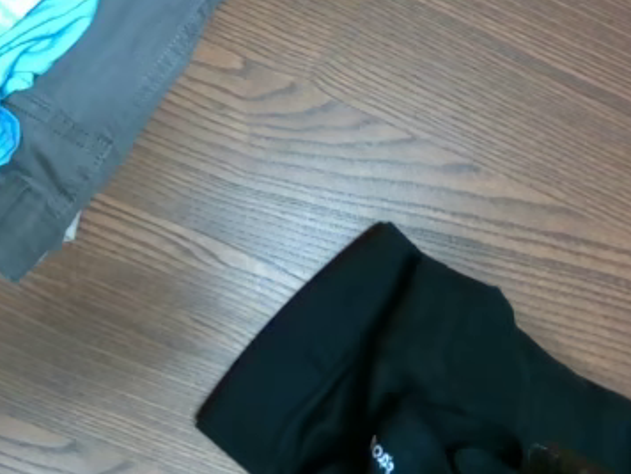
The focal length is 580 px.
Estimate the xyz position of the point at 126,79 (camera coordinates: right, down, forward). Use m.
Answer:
(-0.107, -0.089, 0.319)

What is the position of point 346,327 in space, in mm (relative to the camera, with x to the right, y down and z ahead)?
(21, 64, 412)

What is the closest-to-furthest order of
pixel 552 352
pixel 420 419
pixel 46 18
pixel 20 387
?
pixel 46 18 < pixel 20 387 < pixel 420 419 < pixel 552 352

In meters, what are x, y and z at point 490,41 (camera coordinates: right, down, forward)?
(0.125, -0.141, 0.440)

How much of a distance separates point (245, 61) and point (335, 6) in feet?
0.248

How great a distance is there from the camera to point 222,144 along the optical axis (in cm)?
39.3

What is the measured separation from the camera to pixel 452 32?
43.3 centimetres

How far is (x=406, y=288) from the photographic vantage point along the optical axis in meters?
0.420

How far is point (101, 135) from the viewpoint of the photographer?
0.317 meters

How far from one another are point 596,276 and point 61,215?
1.267 ft

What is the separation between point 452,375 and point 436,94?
201 millimetres

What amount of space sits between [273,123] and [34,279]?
19.3 centimetres

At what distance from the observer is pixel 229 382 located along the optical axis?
15.47 inches

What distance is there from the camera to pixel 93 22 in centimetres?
31.6

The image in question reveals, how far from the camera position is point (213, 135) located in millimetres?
391

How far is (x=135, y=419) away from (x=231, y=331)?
89mm

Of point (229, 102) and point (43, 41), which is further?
point (229, 102)

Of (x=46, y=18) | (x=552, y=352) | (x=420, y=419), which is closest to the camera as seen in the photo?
(x=46, y=18)

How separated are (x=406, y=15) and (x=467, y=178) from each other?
12.4cm

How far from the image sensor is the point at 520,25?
0.445m

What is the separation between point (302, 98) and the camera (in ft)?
1.332
